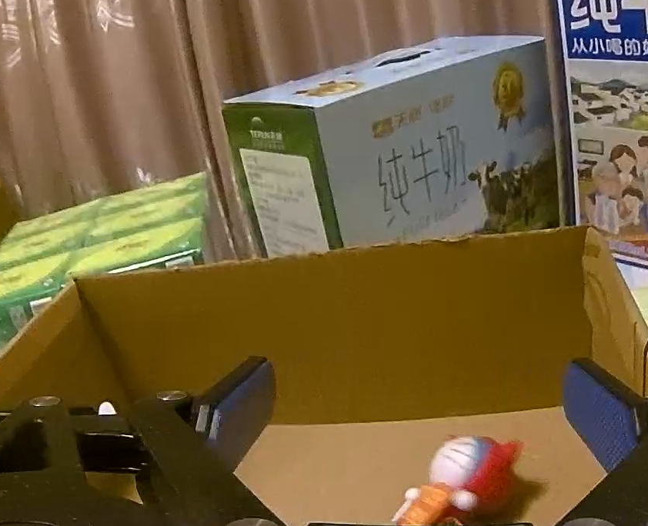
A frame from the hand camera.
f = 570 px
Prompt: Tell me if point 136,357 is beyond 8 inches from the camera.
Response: Yep.

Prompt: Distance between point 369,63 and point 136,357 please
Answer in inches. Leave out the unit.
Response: 11.5

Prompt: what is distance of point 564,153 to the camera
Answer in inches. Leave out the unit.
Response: 20.1

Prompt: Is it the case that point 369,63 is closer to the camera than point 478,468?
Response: Nope.

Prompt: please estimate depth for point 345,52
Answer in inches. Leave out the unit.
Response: 51.8

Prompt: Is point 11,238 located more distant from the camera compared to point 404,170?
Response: Yep.

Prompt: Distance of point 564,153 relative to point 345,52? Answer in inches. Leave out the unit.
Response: 36.1

